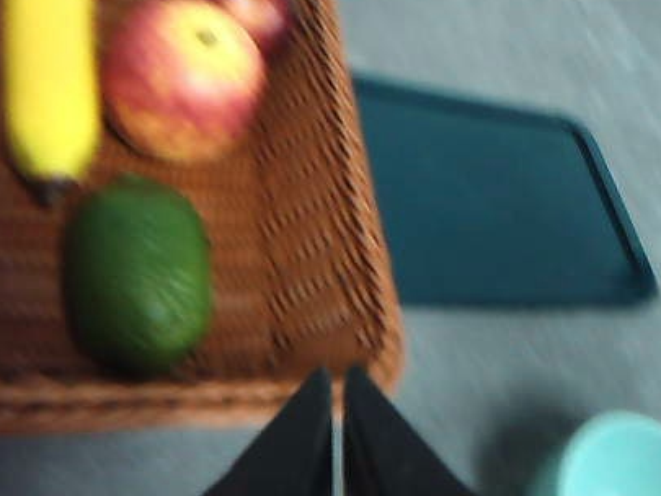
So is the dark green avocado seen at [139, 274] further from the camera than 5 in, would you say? Yes
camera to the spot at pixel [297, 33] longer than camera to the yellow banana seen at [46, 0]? Yes
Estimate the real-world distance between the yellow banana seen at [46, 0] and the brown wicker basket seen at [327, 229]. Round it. 6 in
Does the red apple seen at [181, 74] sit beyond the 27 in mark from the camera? No
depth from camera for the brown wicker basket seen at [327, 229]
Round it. 14 in
